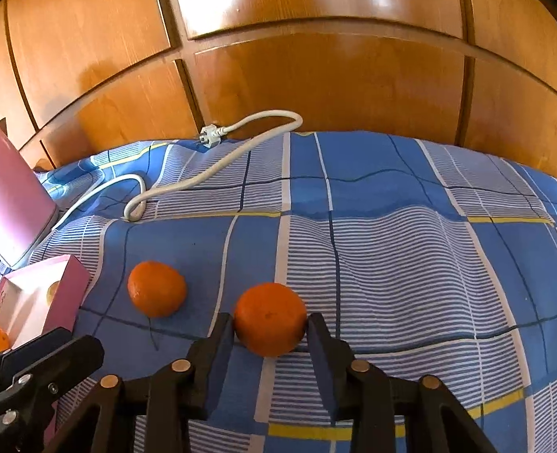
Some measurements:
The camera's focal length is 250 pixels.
<question>Need to know the nearer one: the blue checked bed cover located at (413, 254) or the round orange tangerine located at (270, 319).</question>
<answer>the round orange tangerine</answer>
<question>Point (326, 88) and point (82, 143): which of them is farther from the lens?</question>
<answer>point (82, 143)</answer>
<question>How far is point (396, 389) from where the picture was taken?</question>
<answer>63 mm</answer>
